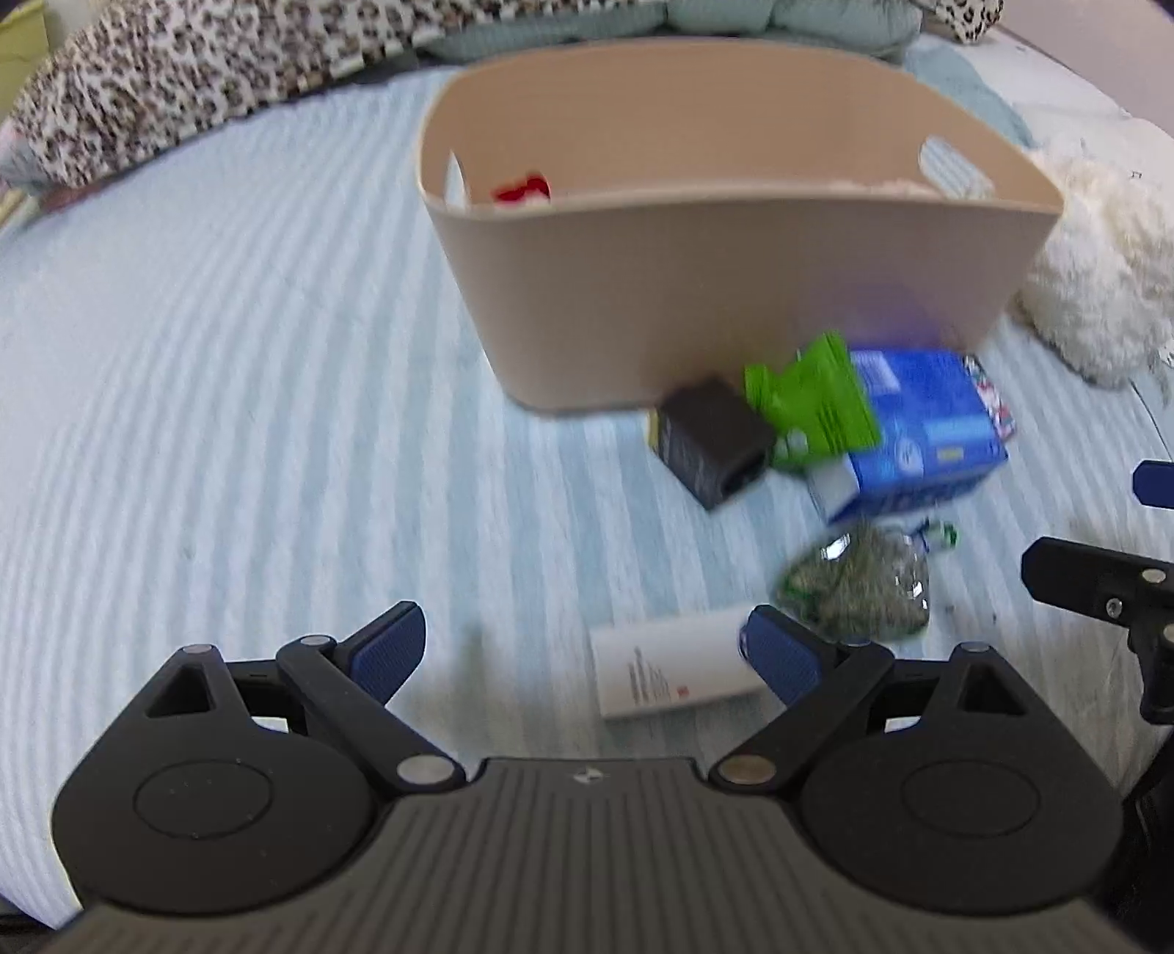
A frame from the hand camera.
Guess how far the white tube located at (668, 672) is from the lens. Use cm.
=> 19.0 cm
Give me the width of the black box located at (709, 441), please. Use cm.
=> 4.9 cm
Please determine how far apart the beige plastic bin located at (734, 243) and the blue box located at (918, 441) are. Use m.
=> 0.111 m
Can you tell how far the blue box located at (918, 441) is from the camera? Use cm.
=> 19.4 cm
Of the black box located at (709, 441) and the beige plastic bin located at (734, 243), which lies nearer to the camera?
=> The beige plastic bin
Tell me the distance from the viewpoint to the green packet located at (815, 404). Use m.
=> 0.193 m
